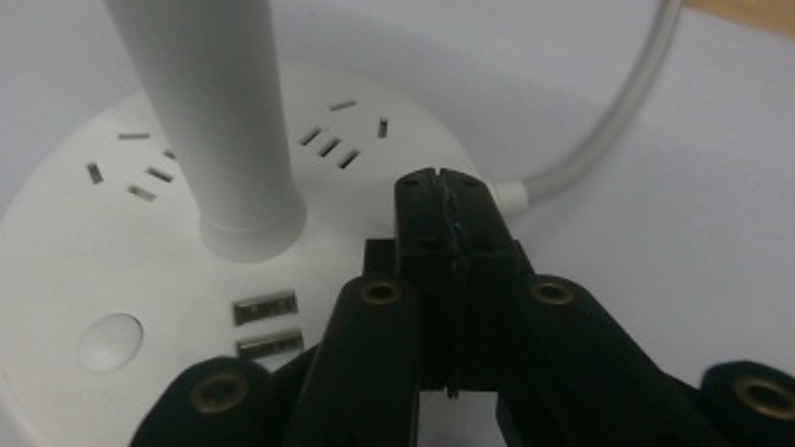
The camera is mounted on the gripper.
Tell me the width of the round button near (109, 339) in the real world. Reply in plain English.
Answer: The breadth of the round button near (109, 339) is about 1.2 centimetres.
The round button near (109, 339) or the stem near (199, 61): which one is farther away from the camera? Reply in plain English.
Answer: Between the round button near (109, 339) and the stem near (199, 61), the one lying at greater depth is the round button.
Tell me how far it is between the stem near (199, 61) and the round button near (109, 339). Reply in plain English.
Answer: The distance of the stem near (199, 61) from the round button near (109, 339) is about 6.2 centimetres.
